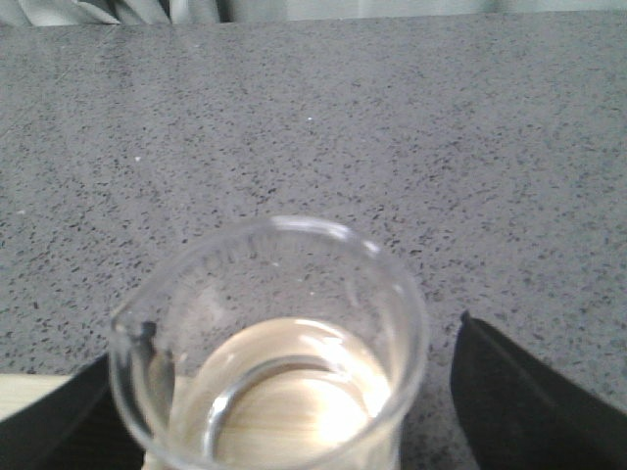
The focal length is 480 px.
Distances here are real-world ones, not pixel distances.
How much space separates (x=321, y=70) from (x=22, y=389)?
247mm

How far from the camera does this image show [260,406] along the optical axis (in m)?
0.128

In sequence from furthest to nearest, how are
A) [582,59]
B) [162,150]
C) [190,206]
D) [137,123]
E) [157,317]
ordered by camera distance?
[582,59] → [137,123] → [162,150] → [190,206] → [157,317]

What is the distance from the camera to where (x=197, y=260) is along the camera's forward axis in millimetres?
194

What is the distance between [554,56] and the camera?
1.012 feet

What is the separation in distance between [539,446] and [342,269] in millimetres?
112

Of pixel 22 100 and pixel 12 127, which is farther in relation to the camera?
pixel 22 100

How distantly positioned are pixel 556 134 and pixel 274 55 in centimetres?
19.1

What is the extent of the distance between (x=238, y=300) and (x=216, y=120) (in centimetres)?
13.4

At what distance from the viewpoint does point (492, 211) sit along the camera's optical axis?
206 millimetres

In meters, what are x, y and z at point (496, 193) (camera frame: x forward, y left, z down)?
(0.214, -0.079, -0.014)

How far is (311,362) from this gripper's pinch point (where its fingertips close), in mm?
20

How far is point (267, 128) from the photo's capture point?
0.874 feet

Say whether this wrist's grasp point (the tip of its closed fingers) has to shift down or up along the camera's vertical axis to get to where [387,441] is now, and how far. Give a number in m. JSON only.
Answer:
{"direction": "down", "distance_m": 0.023}

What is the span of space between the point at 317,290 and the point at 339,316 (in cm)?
1.5

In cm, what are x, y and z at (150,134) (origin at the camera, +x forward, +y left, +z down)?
(26.9, 9.3, -5.0)

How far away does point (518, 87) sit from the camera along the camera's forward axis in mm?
283

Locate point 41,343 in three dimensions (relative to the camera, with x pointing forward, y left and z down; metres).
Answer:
(0.170, 0.096, 0.042)

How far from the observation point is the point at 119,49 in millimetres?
360

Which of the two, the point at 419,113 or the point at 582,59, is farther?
the point at 582,59

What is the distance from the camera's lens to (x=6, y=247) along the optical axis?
8.15 inches

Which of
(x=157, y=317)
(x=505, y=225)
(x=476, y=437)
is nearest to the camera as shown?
(x=476, y=437)

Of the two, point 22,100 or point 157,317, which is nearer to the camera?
point 157,317

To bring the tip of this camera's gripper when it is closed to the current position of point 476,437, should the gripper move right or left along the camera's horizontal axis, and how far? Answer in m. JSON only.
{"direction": "right", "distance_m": 0.034}

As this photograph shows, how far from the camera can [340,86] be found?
0.297 metres

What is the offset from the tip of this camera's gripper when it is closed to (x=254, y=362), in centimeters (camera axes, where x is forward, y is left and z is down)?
(2.0, 1.9, 0.8)

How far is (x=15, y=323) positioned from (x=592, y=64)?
1.091 ft
